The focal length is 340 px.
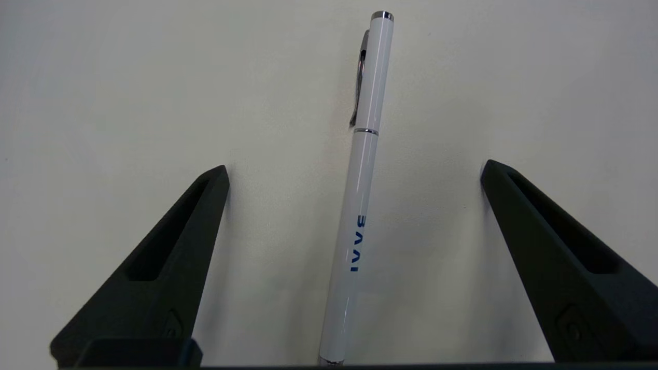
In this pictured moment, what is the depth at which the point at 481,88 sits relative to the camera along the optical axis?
13.2cm

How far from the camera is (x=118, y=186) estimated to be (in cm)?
13.5

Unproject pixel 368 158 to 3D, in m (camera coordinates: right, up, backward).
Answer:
(0.015, 0.010, -0.129)

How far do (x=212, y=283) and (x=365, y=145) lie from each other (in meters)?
0.080

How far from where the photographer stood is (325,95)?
135mm

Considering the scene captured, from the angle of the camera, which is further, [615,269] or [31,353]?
[31,353]

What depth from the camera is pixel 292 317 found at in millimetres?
126

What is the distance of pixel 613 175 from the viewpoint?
12.6 cm

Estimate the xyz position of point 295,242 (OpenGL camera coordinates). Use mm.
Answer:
(-13, -22, -129)

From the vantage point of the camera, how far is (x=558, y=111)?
0.426 ft

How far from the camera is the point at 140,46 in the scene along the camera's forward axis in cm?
14.1

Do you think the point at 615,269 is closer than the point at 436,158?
Yes

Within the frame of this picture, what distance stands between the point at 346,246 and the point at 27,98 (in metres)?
0.146

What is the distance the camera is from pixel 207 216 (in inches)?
3.85

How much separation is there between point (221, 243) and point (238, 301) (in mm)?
24

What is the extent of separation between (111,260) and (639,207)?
0.205 metres

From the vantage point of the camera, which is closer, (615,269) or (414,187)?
(615,269)

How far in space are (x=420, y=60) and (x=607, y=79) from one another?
0.074 metres

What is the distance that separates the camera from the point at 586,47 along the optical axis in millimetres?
132

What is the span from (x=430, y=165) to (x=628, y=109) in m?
0.081

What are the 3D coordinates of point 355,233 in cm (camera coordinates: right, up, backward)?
(1.0, -1.8, -12.5)
